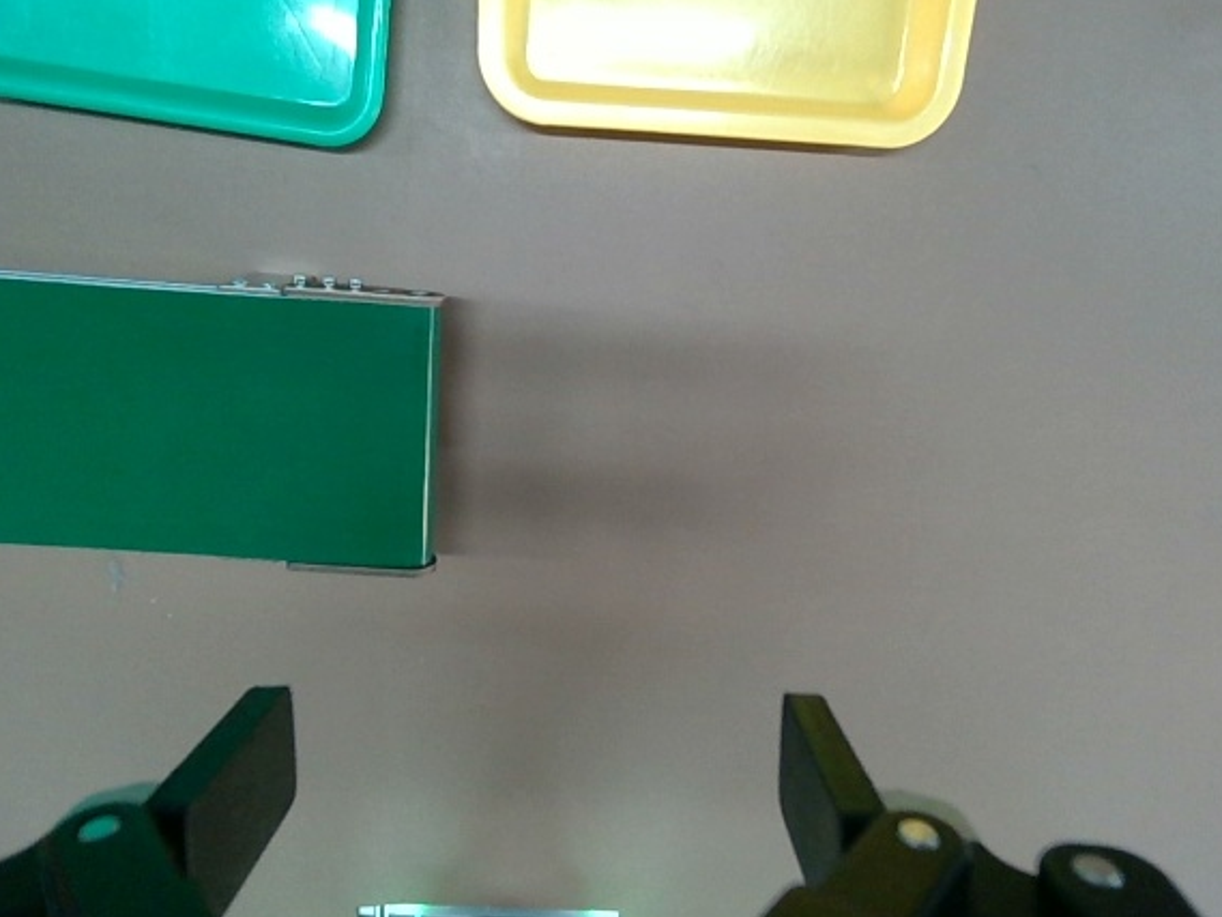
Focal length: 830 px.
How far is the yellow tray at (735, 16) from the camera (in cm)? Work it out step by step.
Actual span ≈ 26.4 cm
Edges: (479, 20), (971, 20)
Span in the image = 971 - 479 = 492 px
Distance = focal length × actual span / span in the image = 830 × 26.4 / 492 = 44.5 cm
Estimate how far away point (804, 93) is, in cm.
47.4
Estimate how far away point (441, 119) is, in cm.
47.2
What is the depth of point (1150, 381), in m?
0.527
